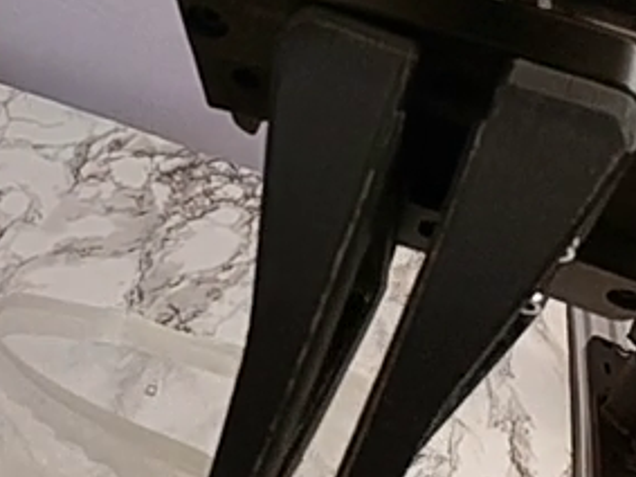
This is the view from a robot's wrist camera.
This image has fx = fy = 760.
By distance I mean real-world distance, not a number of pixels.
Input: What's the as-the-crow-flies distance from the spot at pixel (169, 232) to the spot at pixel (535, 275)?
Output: approximately 57.1cm
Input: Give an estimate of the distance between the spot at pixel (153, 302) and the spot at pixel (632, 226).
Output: approximately 47.4cm
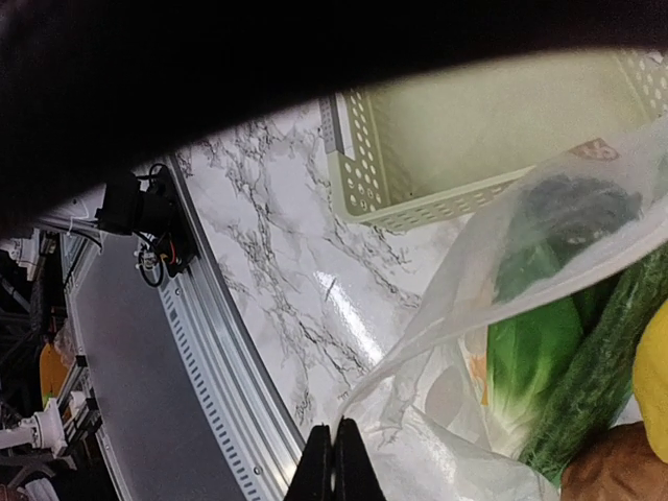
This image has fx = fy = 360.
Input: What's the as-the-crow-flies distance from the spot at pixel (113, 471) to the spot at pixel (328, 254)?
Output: approximately 70.9cm
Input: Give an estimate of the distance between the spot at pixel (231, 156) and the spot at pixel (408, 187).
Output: approximately 26.7cm
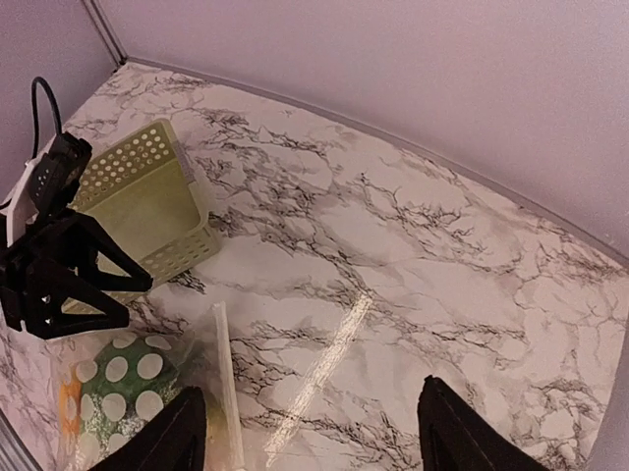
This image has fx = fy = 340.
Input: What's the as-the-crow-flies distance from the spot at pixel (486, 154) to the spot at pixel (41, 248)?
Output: approximately 51.6cm
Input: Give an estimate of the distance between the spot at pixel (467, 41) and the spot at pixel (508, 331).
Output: approximately 34.3cm
